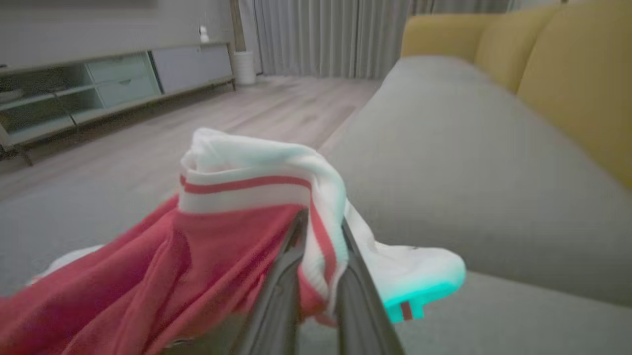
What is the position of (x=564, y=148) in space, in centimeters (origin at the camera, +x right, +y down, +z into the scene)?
(52.0, -10.2, 49.0)

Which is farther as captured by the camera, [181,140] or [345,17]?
[345,17]

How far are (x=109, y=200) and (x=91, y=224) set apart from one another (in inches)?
6.21

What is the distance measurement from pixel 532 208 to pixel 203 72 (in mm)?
2645

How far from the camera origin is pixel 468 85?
96.4 centimetres

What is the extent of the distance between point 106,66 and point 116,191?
108.2 cm

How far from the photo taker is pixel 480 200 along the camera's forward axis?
0.356 m

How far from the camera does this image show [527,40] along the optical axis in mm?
1005

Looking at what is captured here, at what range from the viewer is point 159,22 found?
208.1 centimetres

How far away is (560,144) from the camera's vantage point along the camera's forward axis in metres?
0.507

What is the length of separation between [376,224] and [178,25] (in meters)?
2.878

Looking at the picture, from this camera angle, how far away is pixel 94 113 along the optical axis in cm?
155.6

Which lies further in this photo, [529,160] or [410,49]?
[410,49]

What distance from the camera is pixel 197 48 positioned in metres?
2.139

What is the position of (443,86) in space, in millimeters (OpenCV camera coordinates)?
(499, -438, 951)

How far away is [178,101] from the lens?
2.401 m

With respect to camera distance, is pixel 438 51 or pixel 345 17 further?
pixel 345 17

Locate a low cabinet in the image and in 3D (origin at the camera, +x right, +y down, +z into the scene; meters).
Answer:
[98, 84], at (-1.419, -0.738, 1.526)
